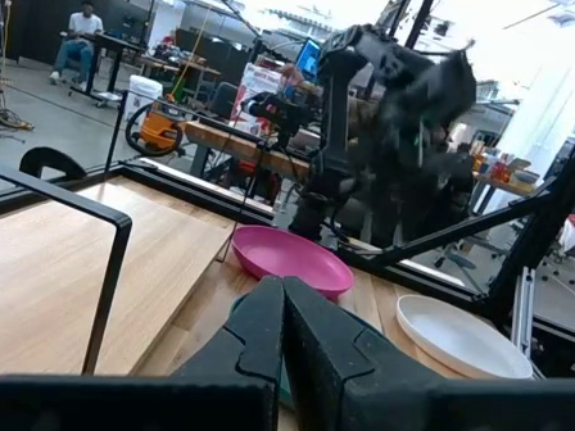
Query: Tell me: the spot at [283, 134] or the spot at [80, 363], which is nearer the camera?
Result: spot at [80, 363]
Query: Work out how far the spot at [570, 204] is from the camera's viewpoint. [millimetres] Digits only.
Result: 716
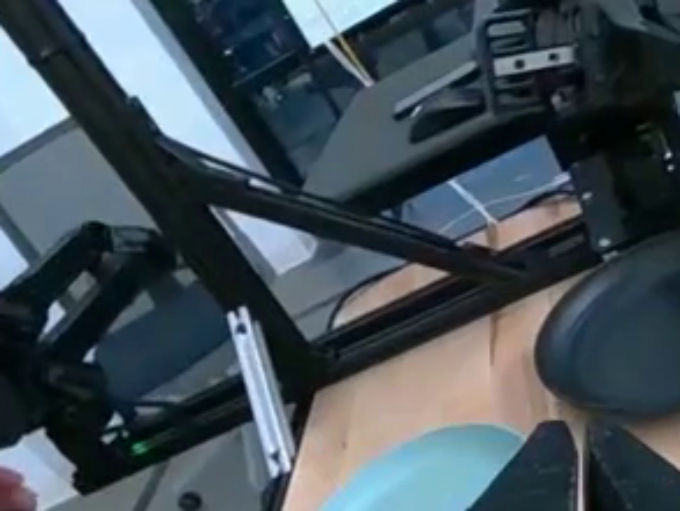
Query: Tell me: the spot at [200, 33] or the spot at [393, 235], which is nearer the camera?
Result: spot at [393, 235]
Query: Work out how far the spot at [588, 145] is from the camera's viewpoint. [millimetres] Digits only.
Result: 608
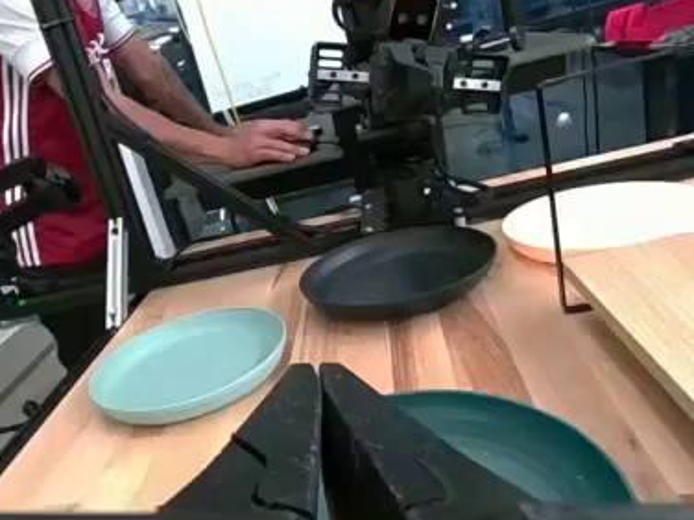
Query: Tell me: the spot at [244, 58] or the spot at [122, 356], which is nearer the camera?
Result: spot at [122, 356]
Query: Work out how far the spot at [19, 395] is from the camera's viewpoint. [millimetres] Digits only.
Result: 2548
